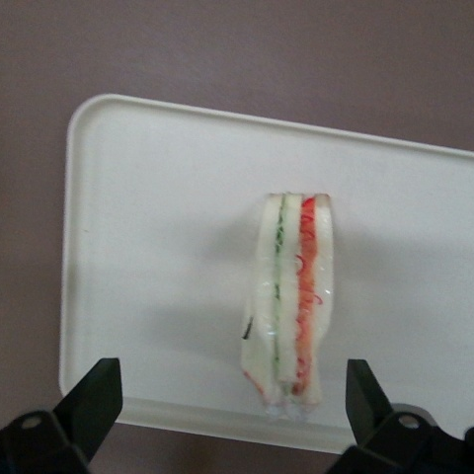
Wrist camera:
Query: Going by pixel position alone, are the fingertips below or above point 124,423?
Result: above
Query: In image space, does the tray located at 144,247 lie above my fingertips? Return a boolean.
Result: true
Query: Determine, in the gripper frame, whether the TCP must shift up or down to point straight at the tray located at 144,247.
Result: up
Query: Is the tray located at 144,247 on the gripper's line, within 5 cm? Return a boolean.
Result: false
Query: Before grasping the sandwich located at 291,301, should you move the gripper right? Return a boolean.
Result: true
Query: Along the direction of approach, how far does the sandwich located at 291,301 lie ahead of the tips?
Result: approximately 10.9 cm
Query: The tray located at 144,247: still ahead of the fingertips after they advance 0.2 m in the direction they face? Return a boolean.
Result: false
